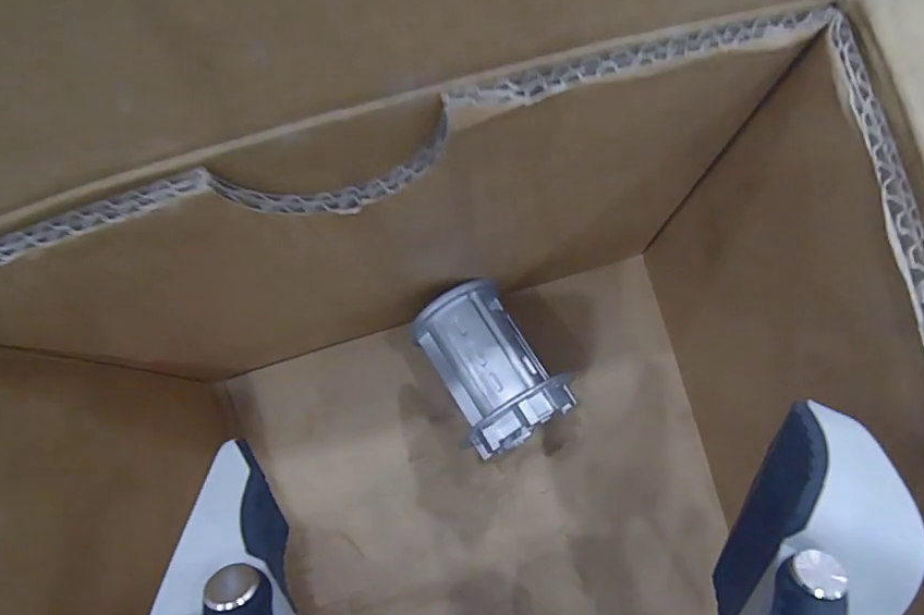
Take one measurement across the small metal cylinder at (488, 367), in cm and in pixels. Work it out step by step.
Physical size ~ 6.4 cm
Opposite edges: (438, 297), (533, 430)
Apparent size = sqrt((533 - 438)**2 + (430 - 297)**2) = 163 px
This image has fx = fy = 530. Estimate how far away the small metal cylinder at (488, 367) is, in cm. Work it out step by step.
Distance from the camera = focal length * physical size / apparent size = 530 * 6.4 / 163 = 20.8 cm
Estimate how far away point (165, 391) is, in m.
0.208
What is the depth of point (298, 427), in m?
0.243
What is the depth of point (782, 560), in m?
0.076
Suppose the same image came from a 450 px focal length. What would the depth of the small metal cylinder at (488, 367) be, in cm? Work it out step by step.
Distance from the camera = focal length * physical size / apparent size = 450 * 6.4 / 163 = 17.7 cm
